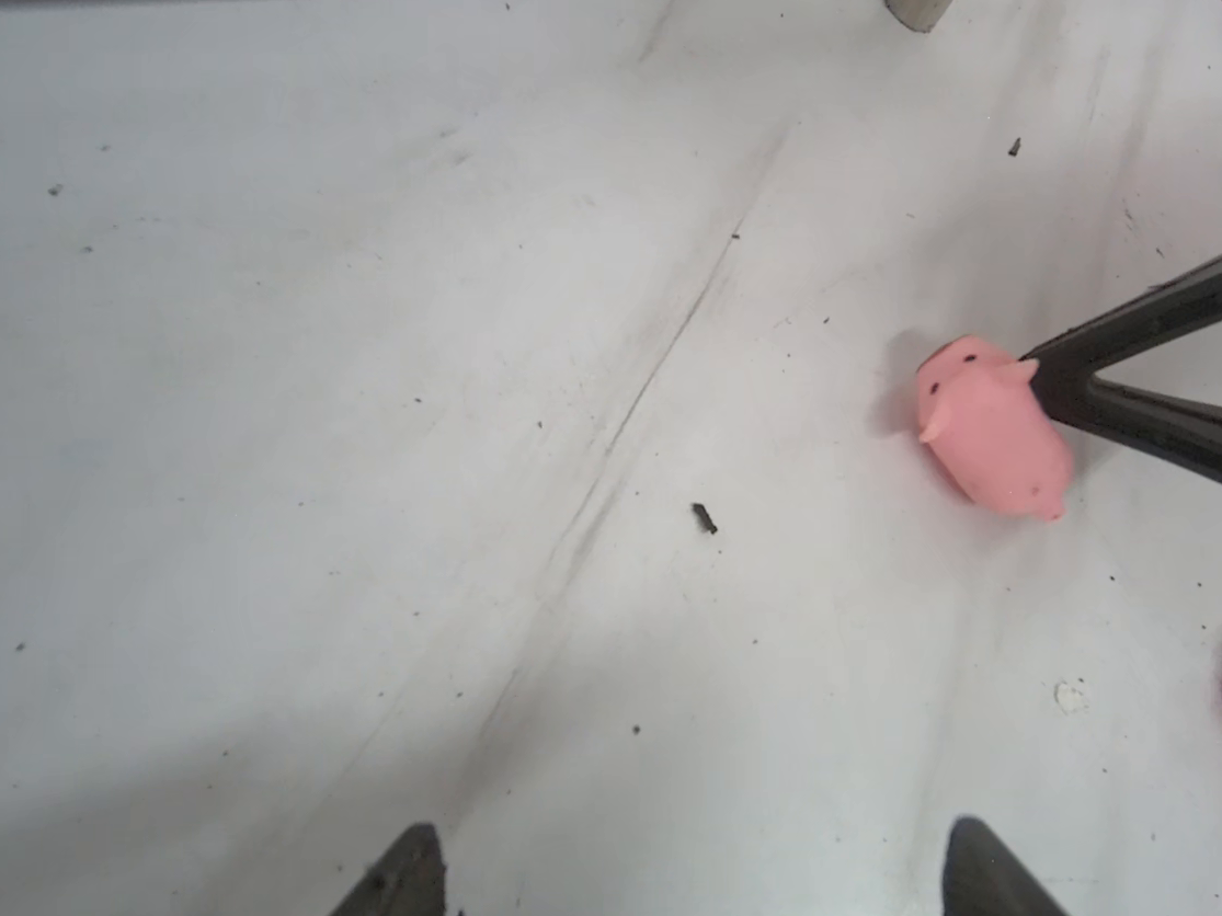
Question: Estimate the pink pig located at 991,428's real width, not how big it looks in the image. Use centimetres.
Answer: ~2.9 cm

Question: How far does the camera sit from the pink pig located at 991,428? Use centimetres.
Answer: ~18.8 cm

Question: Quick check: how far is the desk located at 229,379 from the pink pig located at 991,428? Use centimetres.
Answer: ~17.0 cm

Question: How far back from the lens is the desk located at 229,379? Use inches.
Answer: ~5.6 in

